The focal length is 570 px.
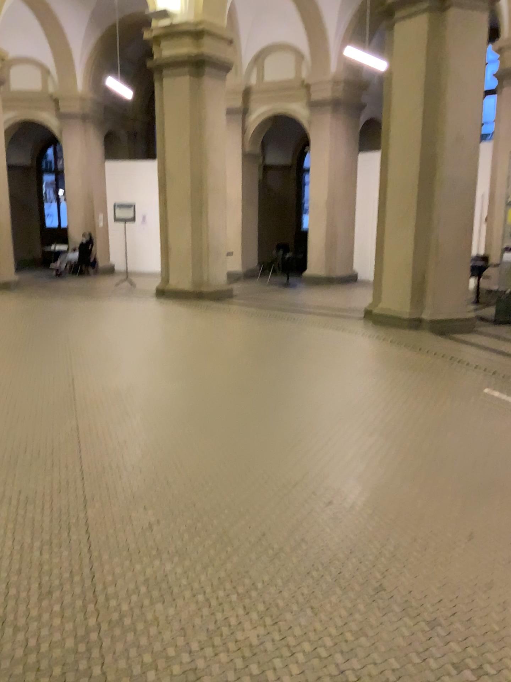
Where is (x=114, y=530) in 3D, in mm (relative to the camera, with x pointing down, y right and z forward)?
(890, -634, 2566)

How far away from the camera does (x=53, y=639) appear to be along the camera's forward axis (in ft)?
6.22

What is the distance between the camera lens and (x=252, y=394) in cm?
457

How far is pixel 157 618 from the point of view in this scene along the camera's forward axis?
78.7 inches

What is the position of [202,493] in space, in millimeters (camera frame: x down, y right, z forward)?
(824, -270, 2932)

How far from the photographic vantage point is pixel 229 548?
242 cm

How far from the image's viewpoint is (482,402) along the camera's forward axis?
443 cm

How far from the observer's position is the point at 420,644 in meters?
1.88

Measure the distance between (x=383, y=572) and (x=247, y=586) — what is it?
0.55 metres

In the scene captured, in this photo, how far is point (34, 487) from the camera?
2986mm

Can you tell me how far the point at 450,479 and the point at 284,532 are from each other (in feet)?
3.57

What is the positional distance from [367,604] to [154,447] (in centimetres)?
178

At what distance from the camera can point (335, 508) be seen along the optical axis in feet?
9.12

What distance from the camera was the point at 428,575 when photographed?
2.26 meters

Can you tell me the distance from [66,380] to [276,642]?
3.45m

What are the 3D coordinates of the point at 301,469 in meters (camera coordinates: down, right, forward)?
(0.77, 0.26, 3.23)

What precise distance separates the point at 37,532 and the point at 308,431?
72.9 inches
